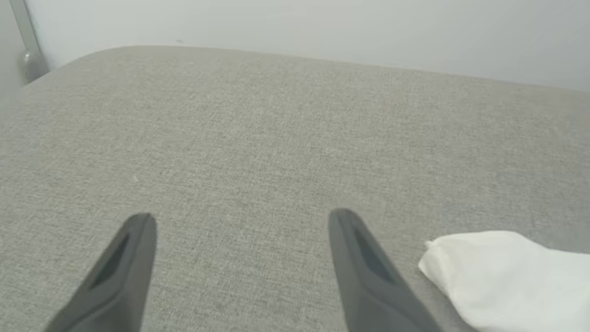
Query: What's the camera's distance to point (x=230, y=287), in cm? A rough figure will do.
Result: Its depth is about 20 centimeters.
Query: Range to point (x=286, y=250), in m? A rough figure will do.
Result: About 0.22 meters.
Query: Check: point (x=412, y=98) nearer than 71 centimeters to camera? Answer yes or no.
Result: Yes
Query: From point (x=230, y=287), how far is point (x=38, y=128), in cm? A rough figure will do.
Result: Around 22 centimeters, point to point.
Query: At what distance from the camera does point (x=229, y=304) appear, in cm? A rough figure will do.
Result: 19 centimeters from the camera.
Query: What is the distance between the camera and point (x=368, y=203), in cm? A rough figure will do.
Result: It's roughly 25 centimeters from the lens.
